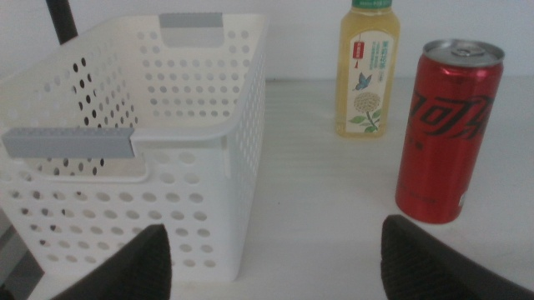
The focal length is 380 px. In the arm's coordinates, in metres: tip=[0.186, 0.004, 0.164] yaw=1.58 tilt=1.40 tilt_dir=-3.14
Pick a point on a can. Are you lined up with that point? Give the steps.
Can: at (451, 132)
Where the gripper would land if lowered vertically: below the picture
Offset right in the picture ≈ 0.131 m
Offset up in the picture ≈ 0.157 m
Picture right, in the arm's axes = (cos(yaw), sin(yaw)) = (cos(1.58), sin(1.58)) = (-0.009, 1.000)
Picture up, in the arm's axes = (-sin(yaw), cos(yaw)) = (-1.000, -0.009)
Move = offset right × picture right + offset up × picture up = 0.131 × (-0.009, 1.000) + 0.157 × (-1.000, -0.009) = (-0.158, 0.130) m
New position = tip + move = (0.186, 0.004) + (-0.158, 0.130) = (0.028, 0.134) m
Distance to move = √((-0.158)² + 0.130²) = 0.205 m
Lined up (within 0.02 m)? 0.205 ≥ 0.02, so no
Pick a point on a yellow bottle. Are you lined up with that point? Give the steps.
Yellow bottle: at (366, 75)
Where the gripper would land if lowered vertically: below the picture
Offset right in the picture ≈ 0.107 m
Offset up in the picture ≈ 0.310 m
Picture right, in the arm's axes = (cos(yaw), sin(yaw)) = (cos(1.58), sin(1.58)) = (-0.009, 1.000)
Picture up, in the arm's axes = (-sin(yaw), cos(yaw)) = (-1.000, -0.009)
Move = offset right × picture right + offset up × picture up = 0.107 × (-0.009, 1.000) + 0.310 × (-1.000, -0.009) = (-0.311, 0.104) m
New position = tip + move = (0.186, 0.004) + (-0.311, 0.104) = (-0.125, 0.108) m
Distance to move = √((-0.311)² + 0.104²) = 0.328 m
Lined up (within 0.02 m)? 0.328 ≥ 0.02, so no
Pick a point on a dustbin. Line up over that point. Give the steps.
Dustbin: at (192, 132)
Where the gripper would land if lowered vertically: below the picture
Offset right in the picture ≈ -0.041 m
Offset up in the picture ≈ 0.084 m
Picture right, in the arm's axes = (cos(yaw), sin(yaw)) = (cos(1.58), sin(1.58)) = (-0.009, 1.000)
Picture up, in the arm's axes = (-sin(yaw), cos(yaw)) = (-1.000, -0.009)
Move = offset right × picture right + offset up × picture up = -0.041 × (-0.009, 1.000) + 0.084 × (-1.000, -0.009) = (-0.084, -0.042) m
New position = tip + move = (0.186, 0.004) + (-0.084, -0.042) = (0.102, -0.038) m
Distance to move = √((-0.084)² + (-0.042)²) = 0.094 m
Lined up to begin with (within 0.02 m)? 0.094 ≥ 0.02, so no
